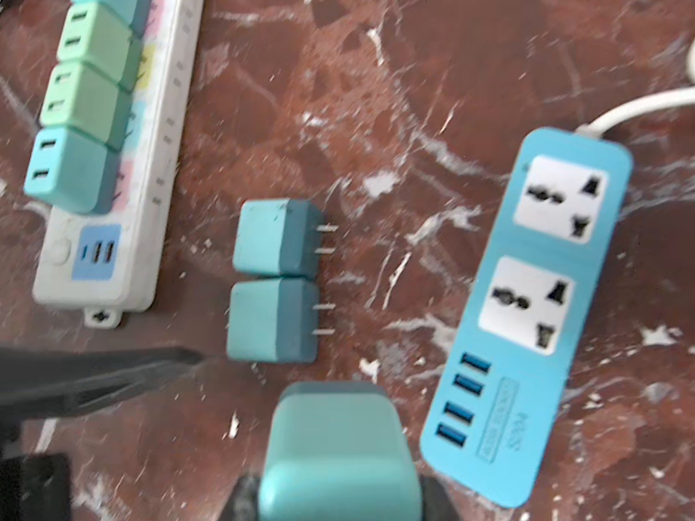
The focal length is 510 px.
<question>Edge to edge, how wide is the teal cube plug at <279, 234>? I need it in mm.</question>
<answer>roughly 50 millimeters</answer>
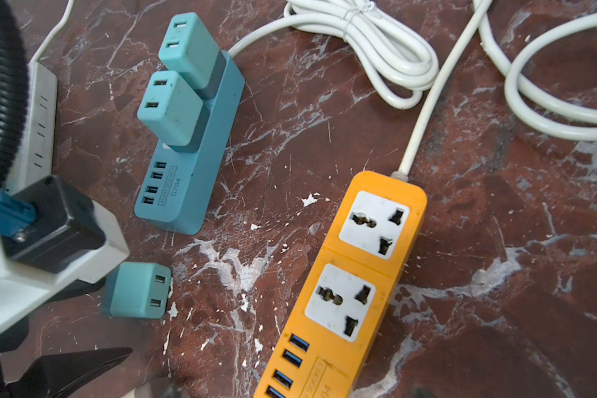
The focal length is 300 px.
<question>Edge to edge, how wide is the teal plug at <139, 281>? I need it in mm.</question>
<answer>roughly 51 millimeters</answer>
